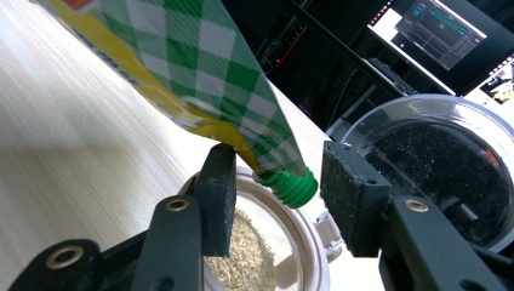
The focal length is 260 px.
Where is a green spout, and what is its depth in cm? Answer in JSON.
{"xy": [293, 186], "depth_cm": 10.8}
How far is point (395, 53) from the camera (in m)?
1.598
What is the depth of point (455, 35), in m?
1.439
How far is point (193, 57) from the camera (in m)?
0.070
